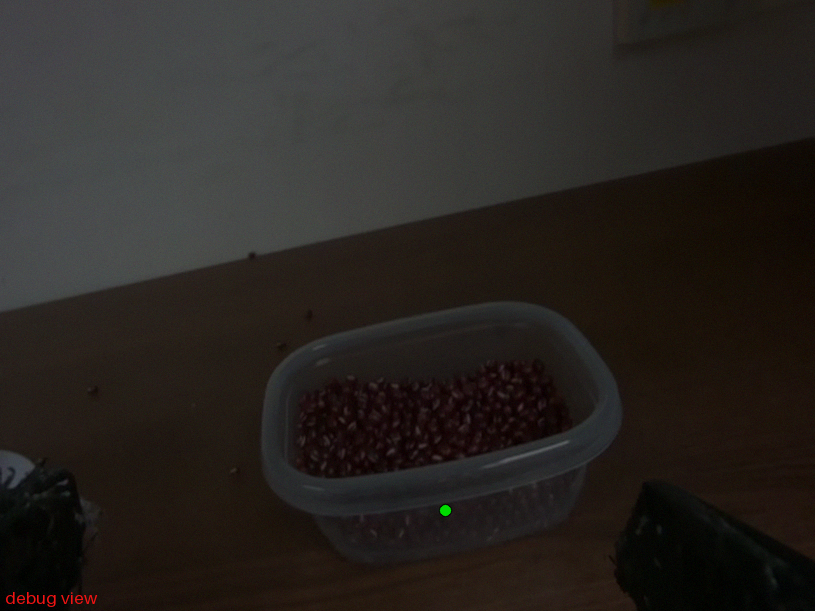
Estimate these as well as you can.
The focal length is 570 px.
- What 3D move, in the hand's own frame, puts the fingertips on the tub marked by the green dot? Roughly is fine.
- right 35 millimeters, down 113 millimeters and forward 110 millimeters
